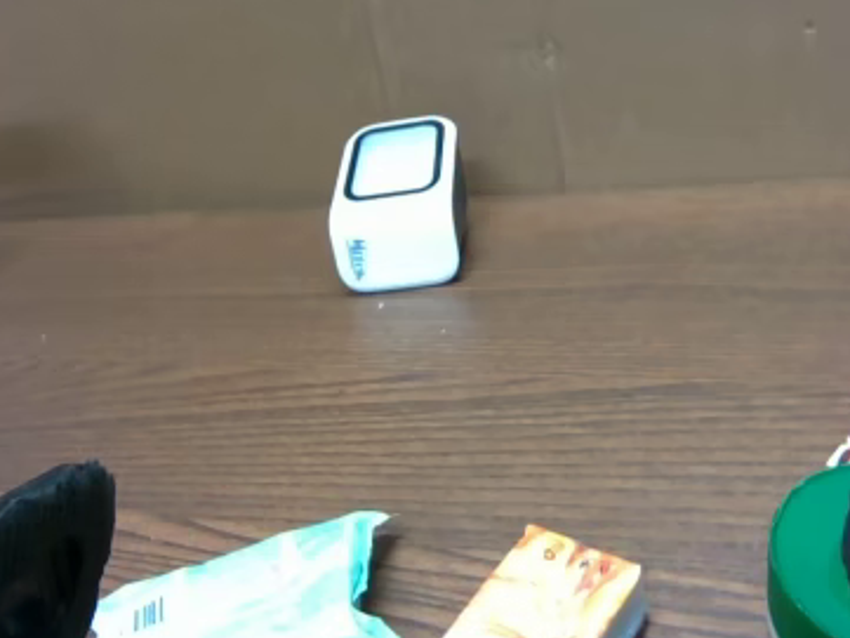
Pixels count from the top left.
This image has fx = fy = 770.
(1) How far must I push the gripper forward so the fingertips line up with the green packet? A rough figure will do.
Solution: 135 mm
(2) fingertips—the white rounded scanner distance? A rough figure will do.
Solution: 439 mm
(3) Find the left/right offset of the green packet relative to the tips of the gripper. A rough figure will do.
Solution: Left: 84 mm
